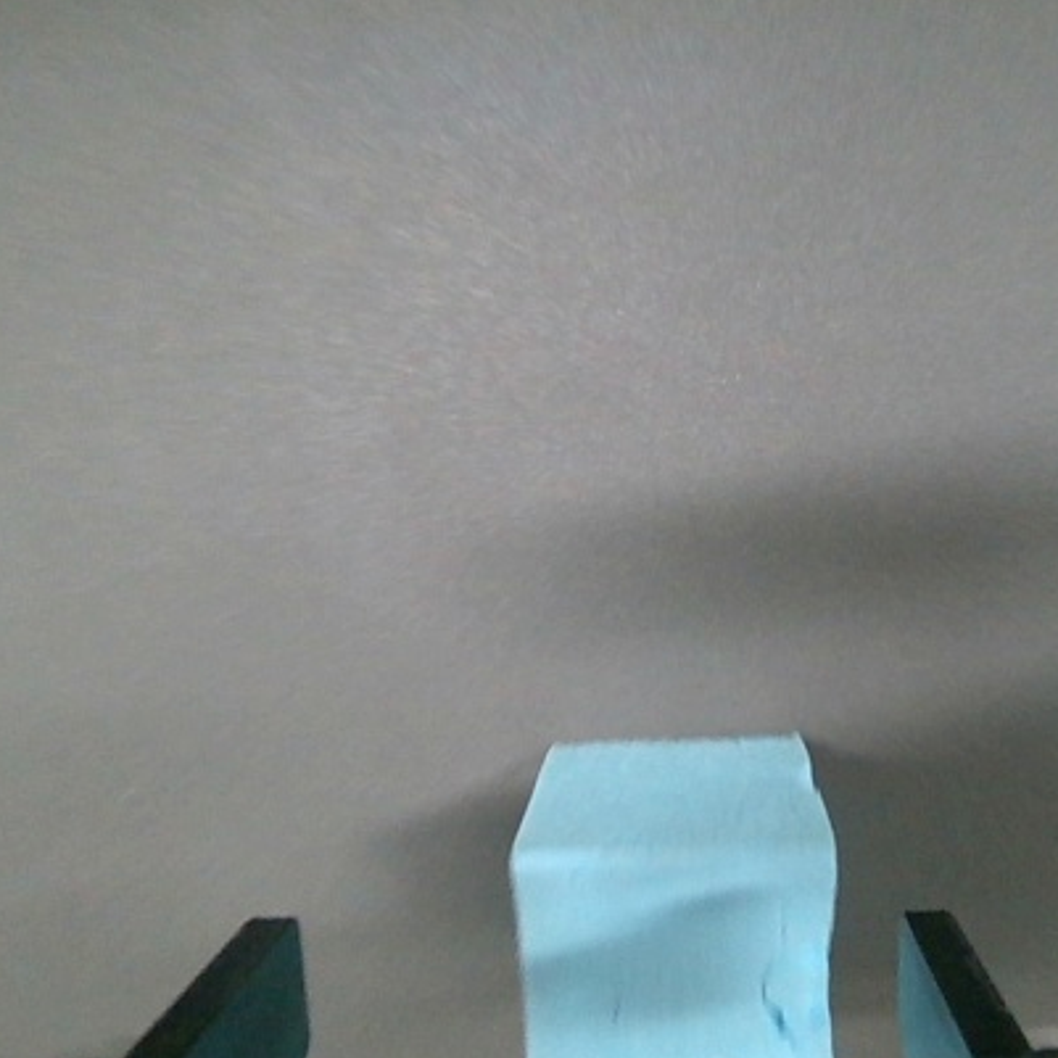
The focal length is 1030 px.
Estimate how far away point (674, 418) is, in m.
0.22
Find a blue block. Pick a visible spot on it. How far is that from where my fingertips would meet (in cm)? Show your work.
Where the fingertips would meet: at (606, 981), depth ≈ 16.4 cm
Blue block: at (671, 861), depth ≈ 17.7 cm
Forward = object depth - fingertip depth = 17.7 - 16.4 = 1.3 cm
Right of the fingertips ≈ 1.0 cm
Down from the fingertips ≈ -1.6 cm
Total distance = √(forward² + right² + down²) = √(1.3² + 1.0² + (-1.6)²) = 2.3 cm
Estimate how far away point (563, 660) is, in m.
0.23
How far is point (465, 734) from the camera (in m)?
0.23
